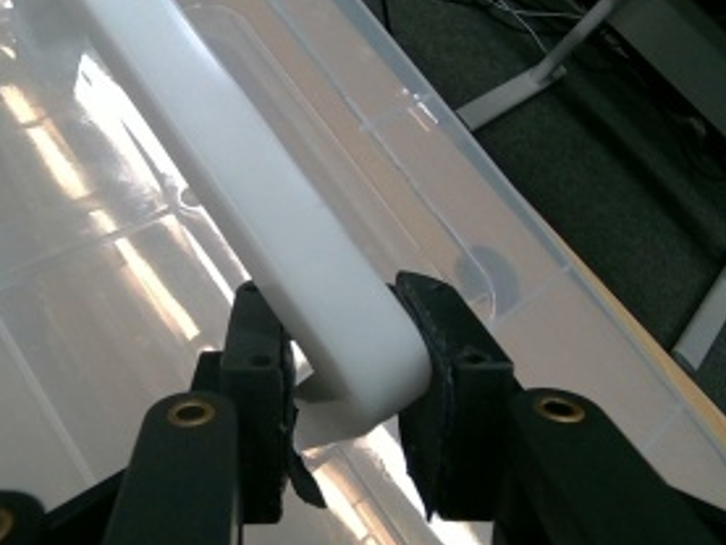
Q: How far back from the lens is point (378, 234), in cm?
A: around 36.7 centimetres
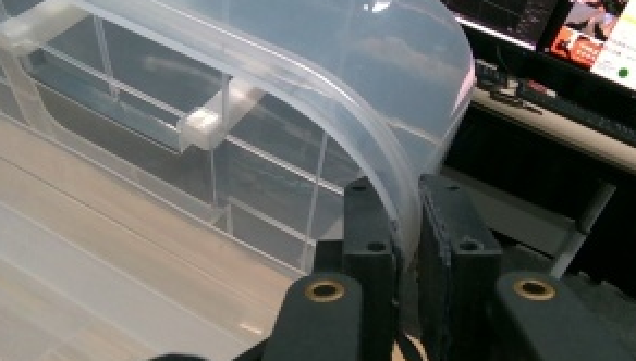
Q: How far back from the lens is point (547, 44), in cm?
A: around 139.3 centimetres
